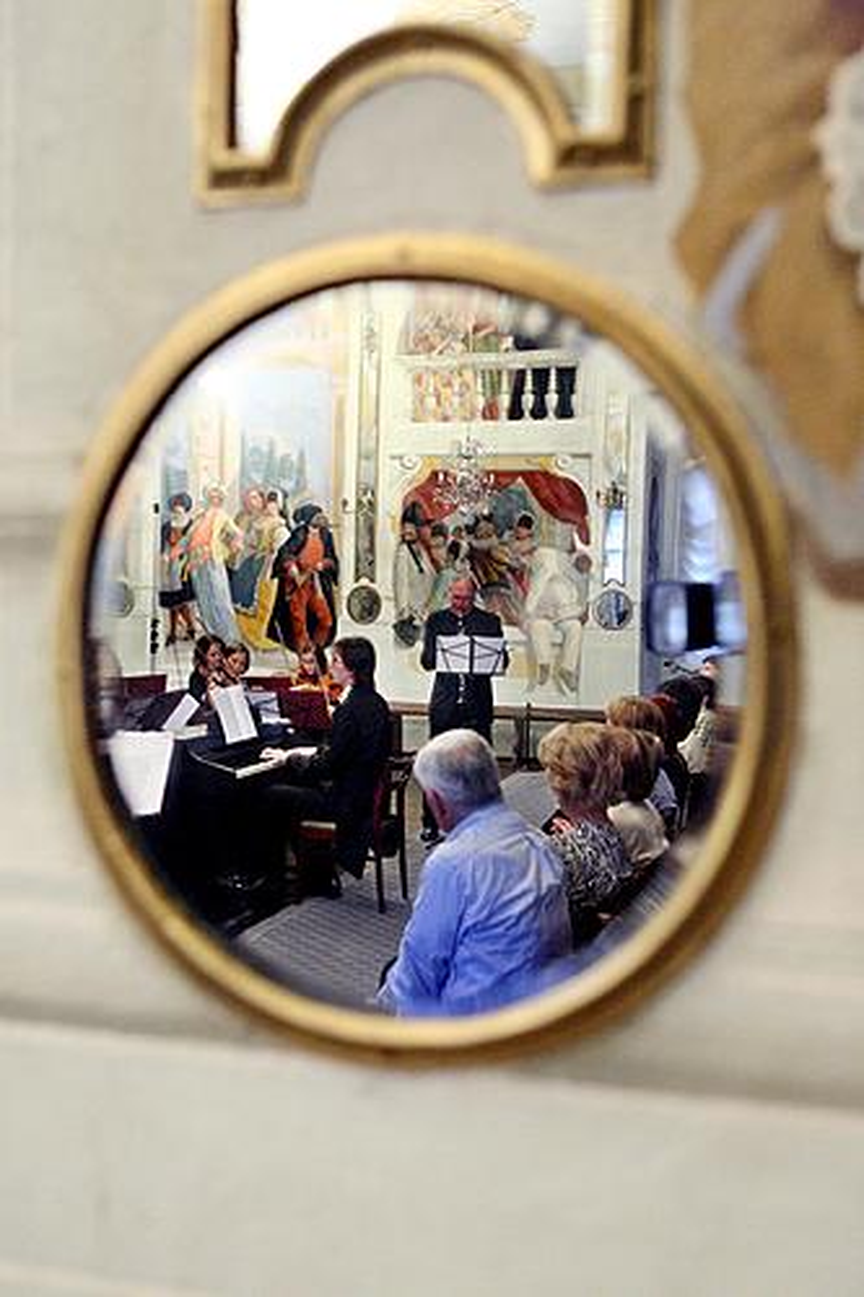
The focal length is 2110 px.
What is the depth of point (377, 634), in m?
1.090
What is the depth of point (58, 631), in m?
0.926
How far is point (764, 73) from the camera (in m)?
0.843
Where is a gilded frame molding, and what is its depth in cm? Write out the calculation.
Position in the image: (758, 686)
Opposite edges: (400, 234), (533, 1044)
Size in pixels = sqrt((533 - 400)**2 + (1044 - 234)**2) = 821 px
Real size ~ 33.6 cm
Depth = focal length * real size / size in pixels = 2110 * 33.6 / 821 = 86.4 cm
